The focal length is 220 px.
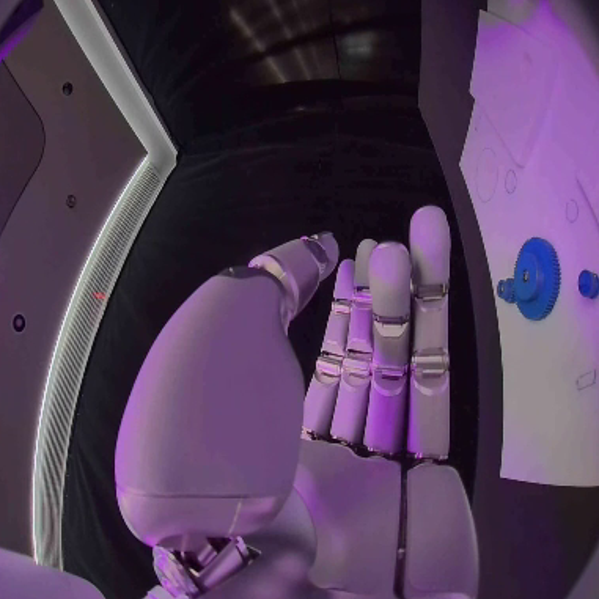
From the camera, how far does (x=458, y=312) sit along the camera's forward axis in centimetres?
54.4

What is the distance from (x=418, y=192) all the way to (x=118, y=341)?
5.090 feet

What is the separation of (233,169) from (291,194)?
0.45 m

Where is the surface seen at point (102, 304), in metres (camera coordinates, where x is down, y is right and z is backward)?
(0.003, -1.243, -1.015)

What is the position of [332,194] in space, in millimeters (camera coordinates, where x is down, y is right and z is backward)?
(-338, 134, -823)

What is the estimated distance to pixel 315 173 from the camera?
0.89 metres

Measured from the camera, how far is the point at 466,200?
334 millimetres

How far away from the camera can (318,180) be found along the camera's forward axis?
87.1 cm

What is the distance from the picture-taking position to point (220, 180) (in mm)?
1092

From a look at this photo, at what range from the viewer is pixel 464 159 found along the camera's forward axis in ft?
1.00

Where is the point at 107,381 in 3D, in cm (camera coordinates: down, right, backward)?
(34.4, -104.5, -84.8)

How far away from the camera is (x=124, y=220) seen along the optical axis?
3.817 ft

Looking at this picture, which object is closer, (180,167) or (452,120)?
(452,120)

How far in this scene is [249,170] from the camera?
3.405 feet

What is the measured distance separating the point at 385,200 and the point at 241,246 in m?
0.59

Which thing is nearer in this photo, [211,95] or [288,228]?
[288,228]

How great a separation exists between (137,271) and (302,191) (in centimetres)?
102.5

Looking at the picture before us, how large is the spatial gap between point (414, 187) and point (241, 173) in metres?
0.83

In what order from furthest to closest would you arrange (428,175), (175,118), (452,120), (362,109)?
1. (175,118)
2. (362,109)
3. (428,175)
4. (452,120)

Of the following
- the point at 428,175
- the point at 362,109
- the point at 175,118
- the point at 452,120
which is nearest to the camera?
the point at 452,120

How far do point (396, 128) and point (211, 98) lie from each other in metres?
1.19

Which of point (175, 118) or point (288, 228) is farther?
point (175, 118)

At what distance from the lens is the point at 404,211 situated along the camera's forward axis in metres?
0.71
